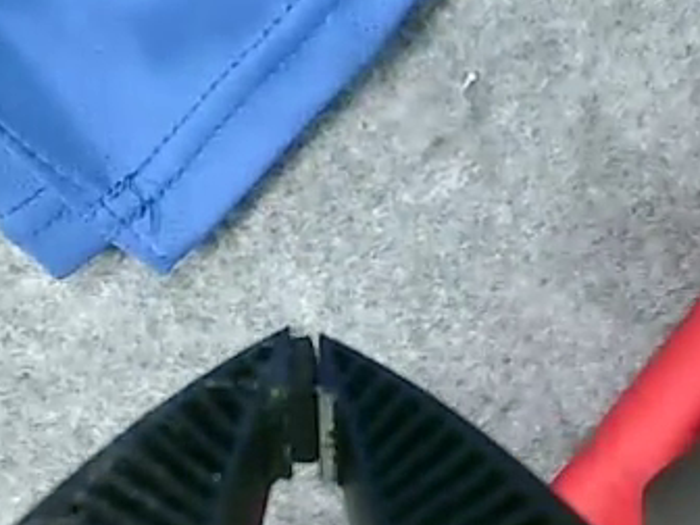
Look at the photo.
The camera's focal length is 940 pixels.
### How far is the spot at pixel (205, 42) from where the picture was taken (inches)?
6.7

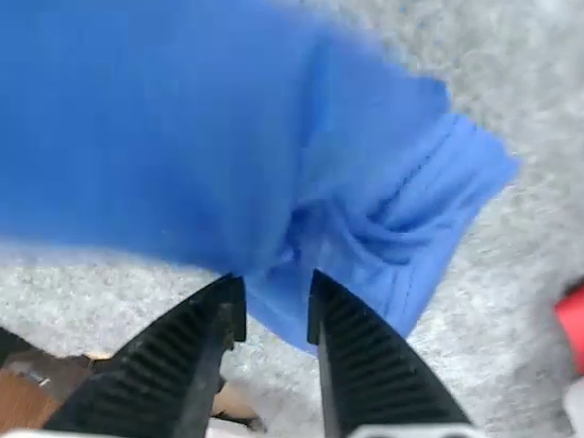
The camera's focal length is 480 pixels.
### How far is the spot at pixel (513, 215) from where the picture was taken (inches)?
6.2

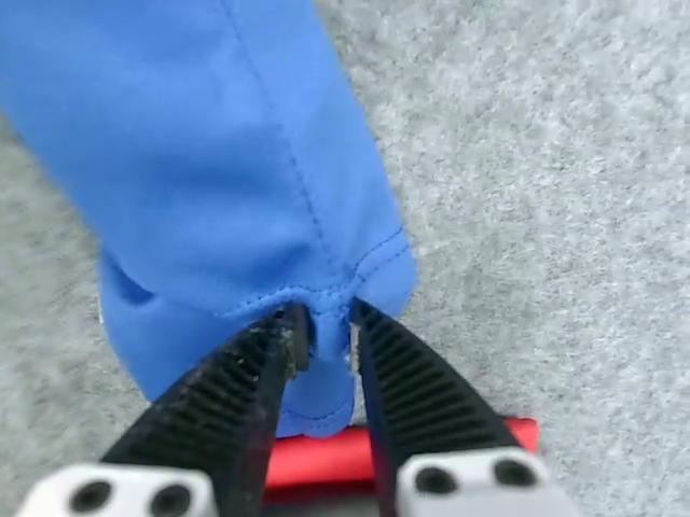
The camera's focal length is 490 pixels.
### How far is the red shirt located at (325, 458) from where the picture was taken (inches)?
7.0

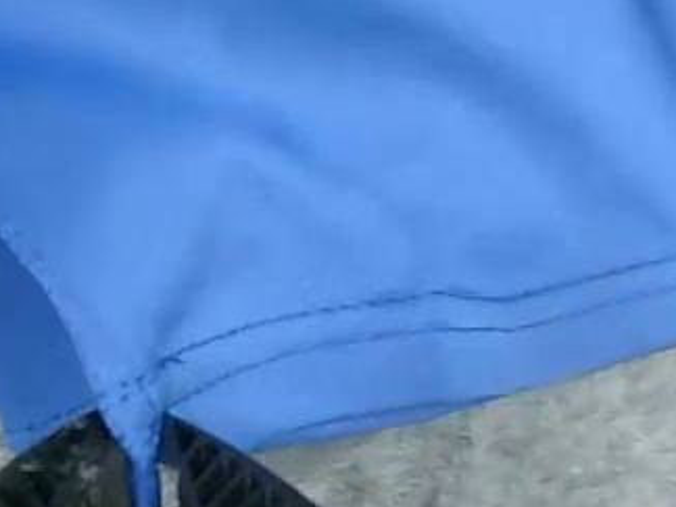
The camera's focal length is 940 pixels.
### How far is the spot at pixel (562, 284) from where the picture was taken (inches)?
7.0

